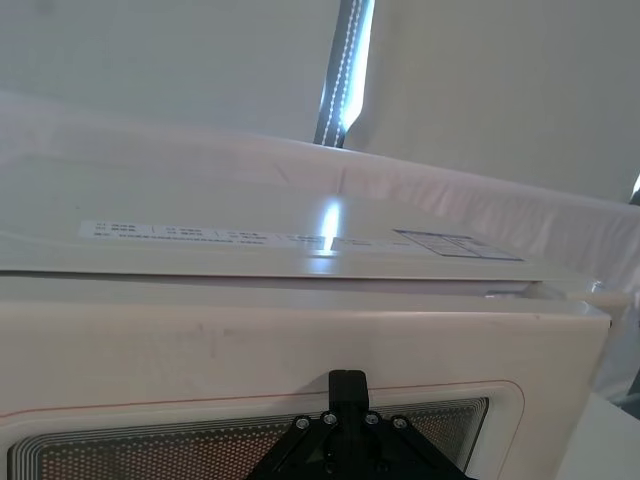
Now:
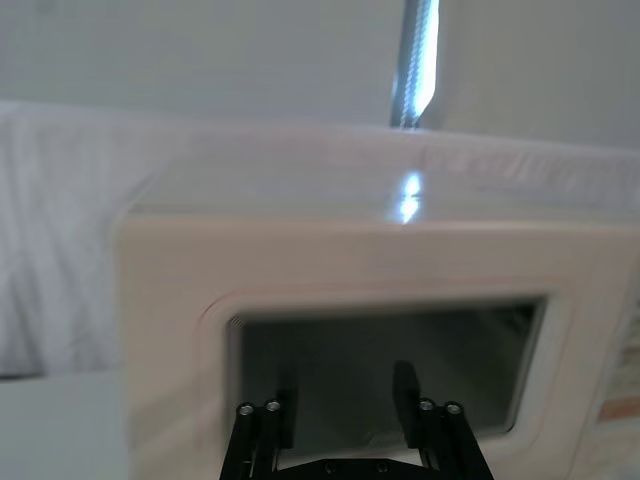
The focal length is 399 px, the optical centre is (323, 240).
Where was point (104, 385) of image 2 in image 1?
out of view
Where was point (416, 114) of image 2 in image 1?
[342, 128]
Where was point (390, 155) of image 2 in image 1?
[308, 174]
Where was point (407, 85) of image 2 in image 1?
[333, 96]
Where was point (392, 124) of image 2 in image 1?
[316, 136]
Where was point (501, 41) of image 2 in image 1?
[431, 65]
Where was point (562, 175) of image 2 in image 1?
[479, 207]
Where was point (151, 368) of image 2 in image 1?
out of view
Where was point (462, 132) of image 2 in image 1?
[387, 152]
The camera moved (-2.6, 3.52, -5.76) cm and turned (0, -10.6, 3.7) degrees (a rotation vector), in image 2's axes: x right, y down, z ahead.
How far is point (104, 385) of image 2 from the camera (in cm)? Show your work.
Same point in image 1: out of view, so can't triangulate
Depth ~ 45.1 cm
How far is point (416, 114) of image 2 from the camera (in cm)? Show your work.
Same point in image 1: (342, 128)
Lens distortion: small
Without the rotation = (342, 128) rotated by (0, 10.6, -3.7) degrees = (410, 122)
Parallax in y = 122 - 114 = 8 px, too small to triangulate
Depth ~ 81.8 cm
